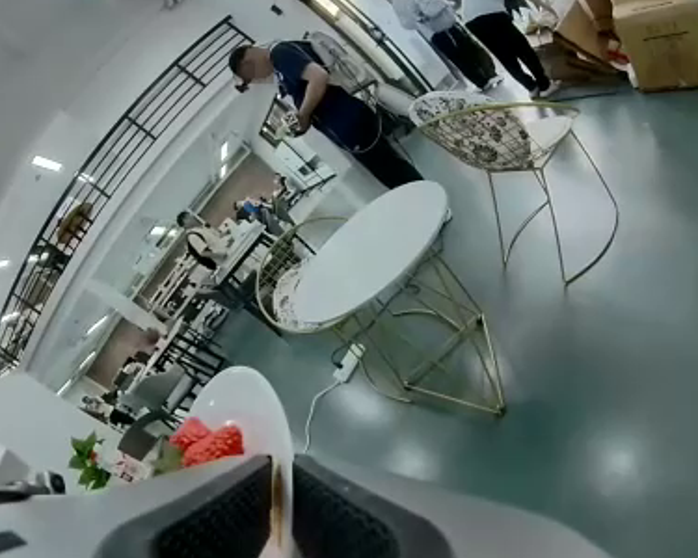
Q1. Figure out whether the table at (363, 261) or point (101, 177) is nearer the camera. Return JSON.
A1. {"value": "table at (363, 261)"}

Q2. Figure out whether point (138, 298) or point (538, 270) is nearer the camera. Return JSON.
A2. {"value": "point (538, 270)"}

Q3. What depth does the camera see point (34, 363) at (m)? Return JSON.
A3. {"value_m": 2.98}

Q4. Tell me how far it is between point (58, 311) and point (183, 199). Answer in m. Return JSON.
A4. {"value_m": 3.00}

